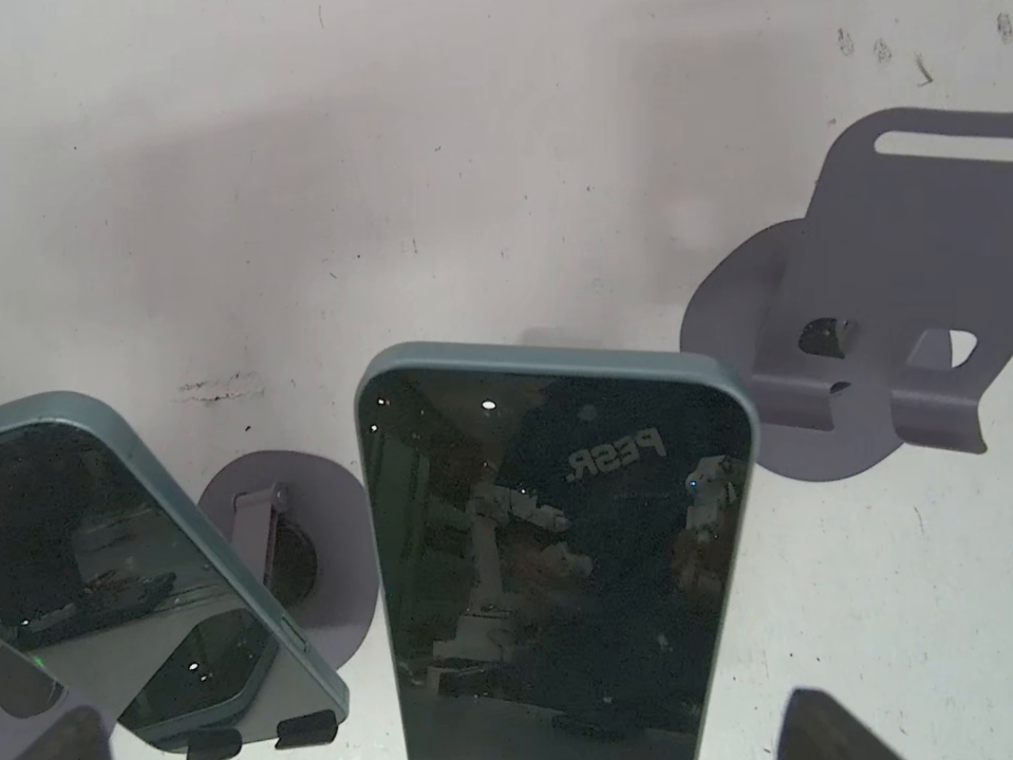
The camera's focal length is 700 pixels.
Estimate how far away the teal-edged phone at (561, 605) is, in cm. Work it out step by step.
True span ~ 6.8 cm
Opposite edges: (385, 598), (722, 613)
Apparent span = sqrt((722 - 385)**2 + (613 - 598)**2) = 337 px
Distance = focal length * true span / apparent span = 700 * 6.8 / 337 = 14.1 cm
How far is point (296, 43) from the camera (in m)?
0.315
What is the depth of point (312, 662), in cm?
20.8
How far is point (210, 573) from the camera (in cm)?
17.3
